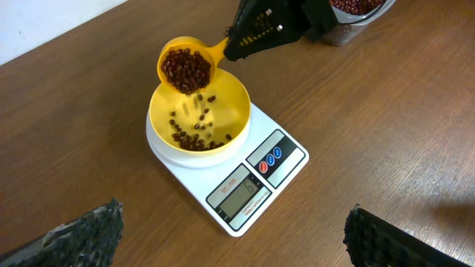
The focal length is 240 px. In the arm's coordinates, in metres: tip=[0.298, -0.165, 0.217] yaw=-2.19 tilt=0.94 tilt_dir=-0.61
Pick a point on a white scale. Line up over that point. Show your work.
White scale: at (236, 186)
Going straight down, the gripper lands at: (237, 246)
Gap right in the image ≈ -0.003 m
Gap up in the image ≈ 0.069 m
Image right, in the arm's axes = (cos(yaw), sin(yaw)) = (cos(-2.19), sin(-2.19)) = (-0.580, -0.814)
Image up, in the arm's axes = (-sin(yaw), cos(yaw)) = (0.814, -0.580)
Move = gap right · image right + gap up · image up = -0.003 · (-0.580, -0.814) + 0.069 · (0.814, -0.580) = (0.058, -0.038) m
New position = tip + move = (0.298, -0.165) + (0.058, -0.038) = (0.356, -0.203) m
Distance to move = √(0.058² + (-0.038)²) = 0.069 m
Lined up already (within 0.02 m)? 0.069 ≥ 0.02, so no
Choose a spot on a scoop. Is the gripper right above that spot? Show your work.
Scoop: at (185, 41)
Going straight down, the gripper lands at: (237, 246)
Gap right in the image ≈ -0.057 m
Gap up in the image ≈ 0.188 m
Image right, in the arm's axes = (cos(yaw), sin(yaw)) = (cos(-2.19), sin(-2.19)) = (-0.580, -0.814)
Image up, in the arm's axes = (-sin(yaw), cos(yaw)) = (0.814, -0.580)
Move = gap right · image right + gap up · image up = -0.057 · (-0.580, -0.814) + 0.188 · (0.814, -0.580) = (0.186, -0.063) m
New position = tip + move = (0.298, -0.165) + (0.186, -0.063) = (0.484, -0.228) m
Distance to move = √(0.186² + (-0.063)²) = 0.196 m
Lined up (within 0.02 m)? 0.196 ≥ 0.02, so no
